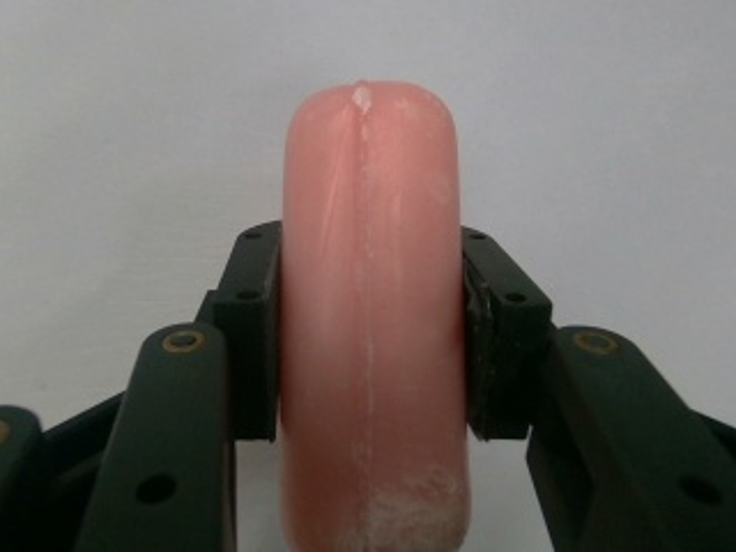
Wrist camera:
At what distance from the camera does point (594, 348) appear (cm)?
That's 7.4 cm.
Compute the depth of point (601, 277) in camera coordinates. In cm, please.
Depth: 14.8 cm.
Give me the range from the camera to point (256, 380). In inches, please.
Around 3.1 in.
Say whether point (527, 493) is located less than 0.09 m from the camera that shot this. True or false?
false
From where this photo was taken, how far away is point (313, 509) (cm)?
Estimated at 7.1 cm.
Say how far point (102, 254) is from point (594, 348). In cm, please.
roughly 11.6 cm
